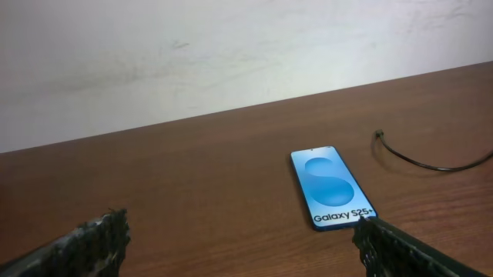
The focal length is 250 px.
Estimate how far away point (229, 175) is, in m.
0.401
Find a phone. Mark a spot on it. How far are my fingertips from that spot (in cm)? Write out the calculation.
Where the fingertips would meet: at (244, 227), depth ≈ 9.5 cm
Phone: at (337, 202), depth ≈ 31.0 cm
Ahead = object depth - fingertip depth = 31.0 - 9.5 = 21.5 cm
Right of the fingertips ≈ 11.4 cm
Down from the fingertips ≈ 4.6 cm
Total distance = √(ahead² + right² + down²) = √(21.5² + 11.4² + 4.6²) = 24.8 cm
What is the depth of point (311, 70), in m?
0.608
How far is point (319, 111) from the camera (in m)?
0.551
